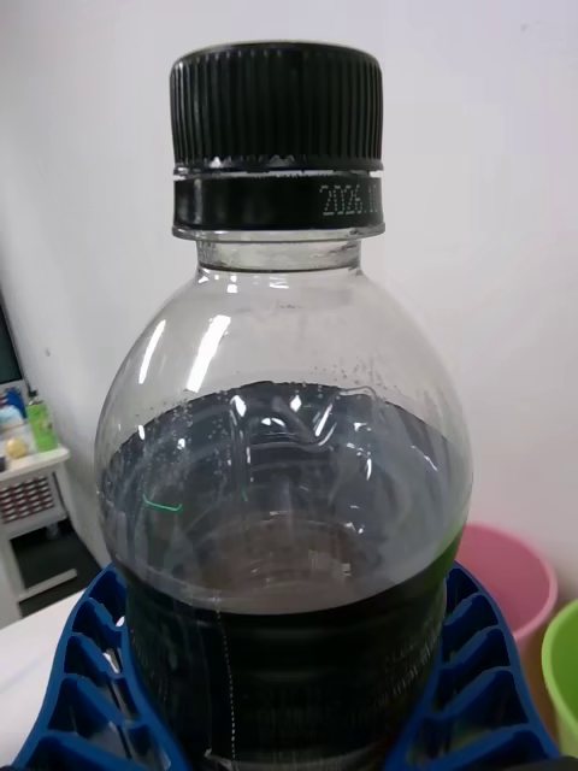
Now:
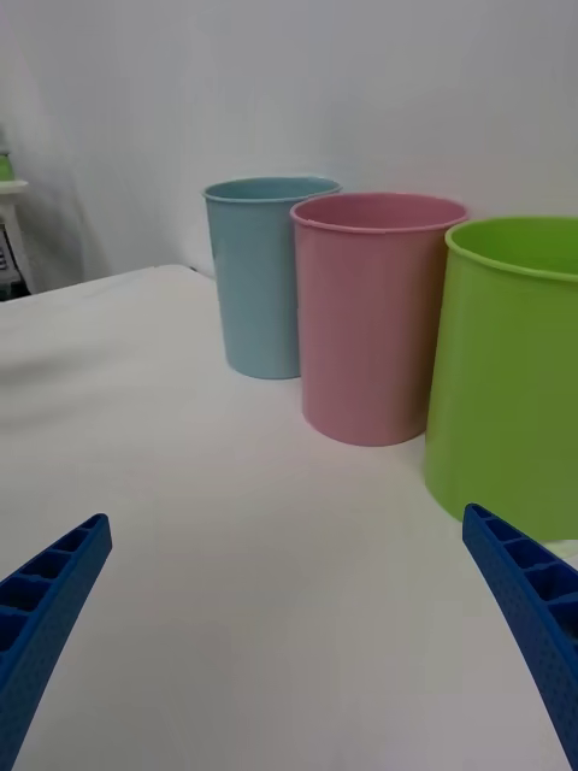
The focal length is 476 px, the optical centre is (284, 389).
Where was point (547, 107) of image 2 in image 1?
out of view
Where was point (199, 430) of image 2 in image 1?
out of view
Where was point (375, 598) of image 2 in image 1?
out of view
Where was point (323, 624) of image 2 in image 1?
out of view
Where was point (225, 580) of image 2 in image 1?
out of view
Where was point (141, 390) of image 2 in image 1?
out of view
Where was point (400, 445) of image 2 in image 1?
out of view
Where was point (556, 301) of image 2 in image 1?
out of view
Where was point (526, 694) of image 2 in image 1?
out of view
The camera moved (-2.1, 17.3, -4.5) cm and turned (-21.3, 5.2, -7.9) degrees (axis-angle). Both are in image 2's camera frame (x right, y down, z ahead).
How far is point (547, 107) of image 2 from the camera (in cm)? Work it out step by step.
Match in image 1: out of view, so can't triangulate
Depth ≈ 38.8 cm
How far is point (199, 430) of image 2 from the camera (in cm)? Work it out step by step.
Match in image 1: out of view, so can't triangulate
Depth ≈ 52.5 cm
